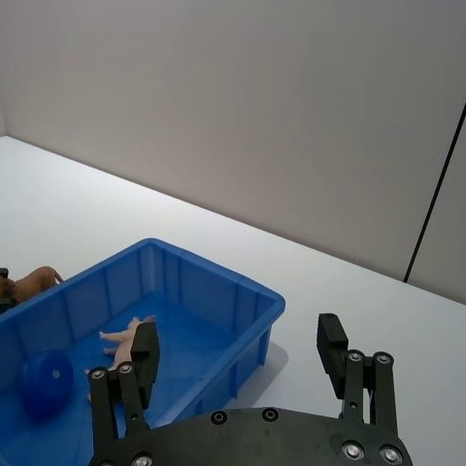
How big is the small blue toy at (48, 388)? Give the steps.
True size ≈ 5.0 cm
Edge pixels: (34, 354), (58, 410)
Size in the image = √((58 − 34)² + (410 − 354)²) = 61 px
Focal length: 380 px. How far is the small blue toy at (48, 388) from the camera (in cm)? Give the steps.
Depth = focal length × true size ÷ size in the image = 380 × 5.0 ÷ 61 = 31.1 cm
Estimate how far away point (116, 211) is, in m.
0.637
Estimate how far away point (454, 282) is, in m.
0.479
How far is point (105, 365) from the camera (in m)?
0.358
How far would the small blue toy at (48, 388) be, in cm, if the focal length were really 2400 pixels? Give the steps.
Depth = focal length × true size ÷ size in the image = 2400 × 5.0 ÷ 61 = 196.7 cm
